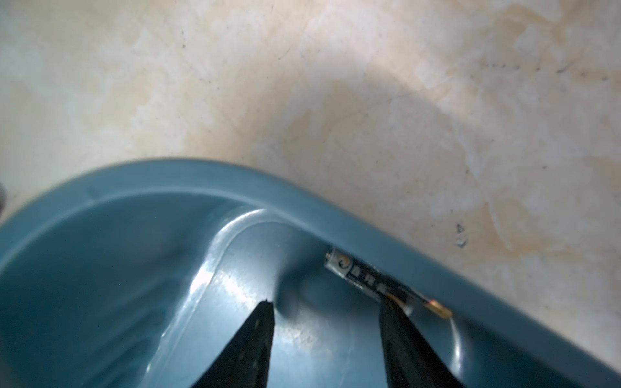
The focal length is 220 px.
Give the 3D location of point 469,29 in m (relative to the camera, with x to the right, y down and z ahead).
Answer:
(0.068, -0.067, 0.097)

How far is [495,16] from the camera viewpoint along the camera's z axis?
0.097m

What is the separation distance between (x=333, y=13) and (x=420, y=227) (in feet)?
0.324

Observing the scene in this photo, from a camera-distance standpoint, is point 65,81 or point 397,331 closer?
point 397,331

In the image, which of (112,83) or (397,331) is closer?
(397,331)

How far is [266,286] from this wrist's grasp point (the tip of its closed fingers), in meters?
0.027

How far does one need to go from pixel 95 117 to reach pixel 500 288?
8.07 inches

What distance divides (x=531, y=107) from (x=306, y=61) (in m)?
0.104

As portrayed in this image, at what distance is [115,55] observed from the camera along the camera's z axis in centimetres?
9.7

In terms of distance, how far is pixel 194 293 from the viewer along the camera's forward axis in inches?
4.10

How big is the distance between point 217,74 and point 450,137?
0.357 feet

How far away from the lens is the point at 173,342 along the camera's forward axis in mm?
106

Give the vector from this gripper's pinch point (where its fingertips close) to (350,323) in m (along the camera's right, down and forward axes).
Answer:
(0.016, 0.009, 0.009)

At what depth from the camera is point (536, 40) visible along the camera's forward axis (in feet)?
0.319

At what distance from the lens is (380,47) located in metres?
0.097

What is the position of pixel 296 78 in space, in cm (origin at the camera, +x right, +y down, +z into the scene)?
(-0.9, -4.7, 9.8)

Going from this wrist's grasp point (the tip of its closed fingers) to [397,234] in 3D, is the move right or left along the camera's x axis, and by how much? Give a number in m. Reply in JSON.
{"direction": "right", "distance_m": 0.038}

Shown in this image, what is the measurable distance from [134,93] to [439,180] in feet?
0.474

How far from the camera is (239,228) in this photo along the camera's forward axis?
0.333 feet

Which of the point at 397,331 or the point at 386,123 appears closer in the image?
the point at 397,331

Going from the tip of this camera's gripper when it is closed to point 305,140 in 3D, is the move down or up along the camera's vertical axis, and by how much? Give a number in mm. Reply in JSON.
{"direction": "up", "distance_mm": 72}

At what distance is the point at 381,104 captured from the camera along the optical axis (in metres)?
0.099

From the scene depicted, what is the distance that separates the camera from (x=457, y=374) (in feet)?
0.353

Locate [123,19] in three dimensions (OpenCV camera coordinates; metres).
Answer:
(-0.085, -0.070, 0.096)

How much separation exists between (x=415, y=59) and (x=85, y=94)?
149mm
